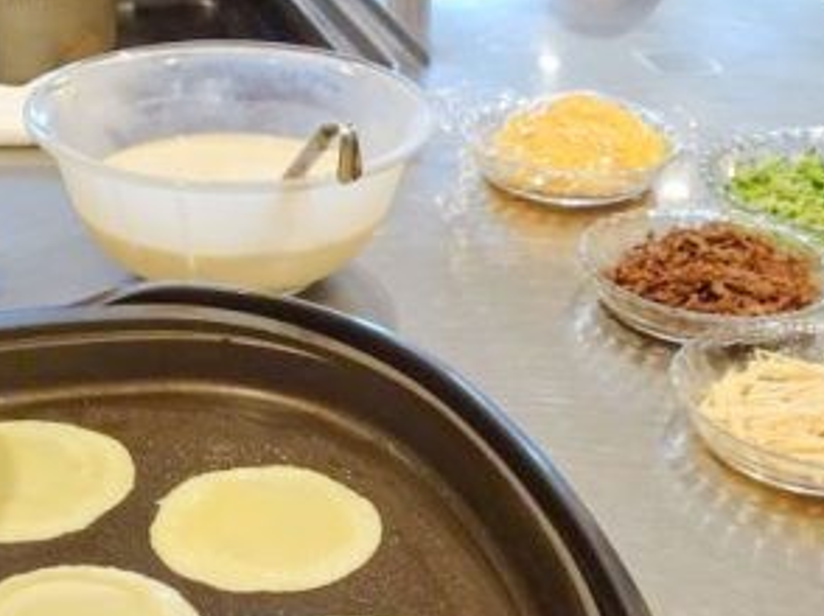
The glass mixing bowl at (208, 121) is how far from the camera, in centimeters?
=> Approx. 99.9 cm
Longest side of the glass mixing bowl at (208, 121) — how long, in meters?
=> Approx. 0.183 m
